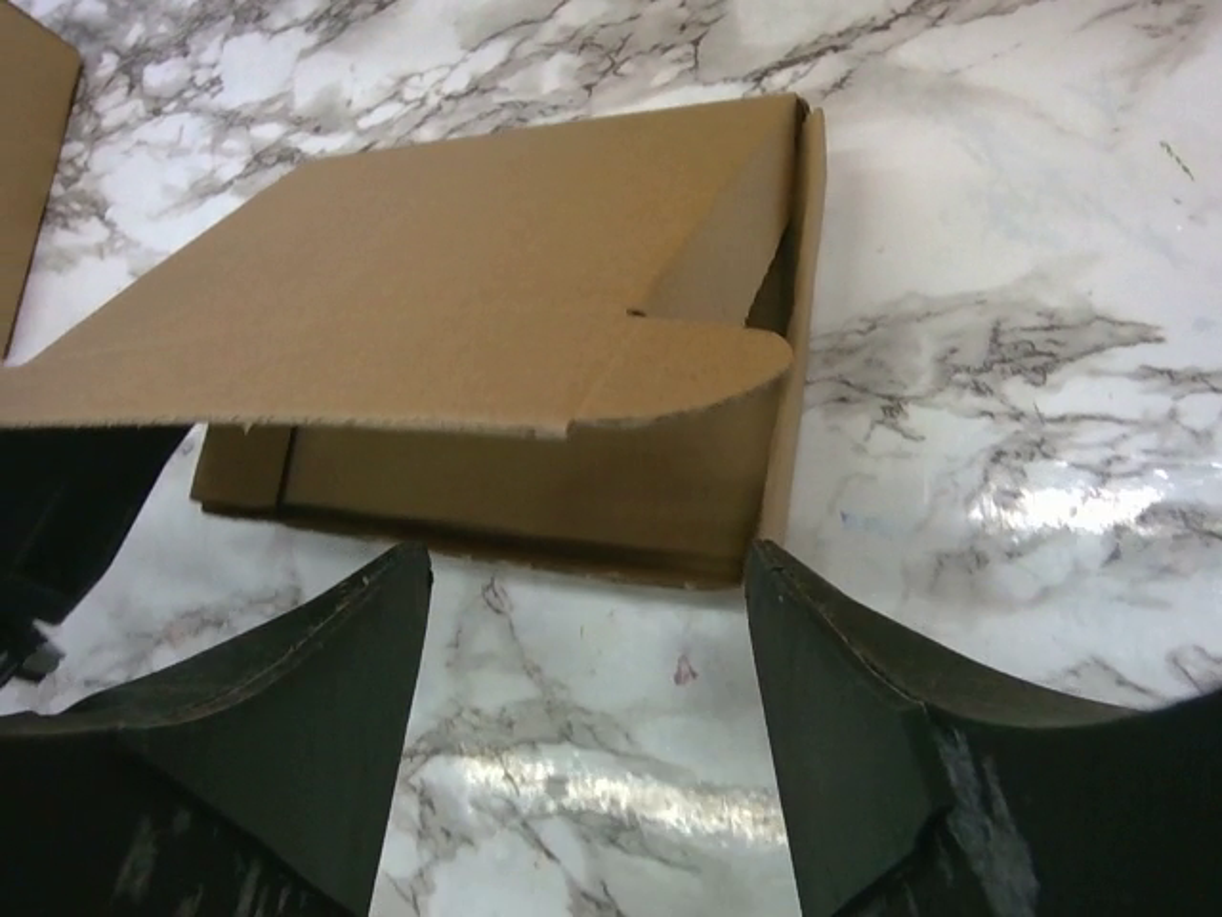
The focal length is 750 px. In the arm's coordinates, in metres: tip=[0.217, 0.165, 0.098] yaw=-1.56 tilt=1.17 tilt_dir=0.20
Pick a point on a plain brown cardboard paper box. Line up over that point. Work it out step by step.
Plain brown cardboard paper box: at (482, 344)
Spot straight below the gripper: (703, 592)
Offset right in the image ≈ -0.003 m
Offset up in the image ≈ 0.034 m
Image right, in the arm's axes = (cos(yaw), sin(yaw)) = (cos(-1.56), sin(-1.56)) = (0.011, -1.000)
Image up, in the arm's axes = (-sin(yaw), cos(yaw)) = (1.000, 0.011)
Move = offset right * image right + offset up * image up = -0.003 * (0.011, -1.000) + 0.034 * (1.000, 0.011) = (0.034, 0.003) m
Goal = tip + move = (0.217, 0.165) + (0.034, 0.003) = (0.251, 0.168) m
Length of the move = sqrt(0.034^2 + 0.003^2) = 0.034 m
Lined up to begin with (within 0.02 m)? 0.034 >= 0.02, so no
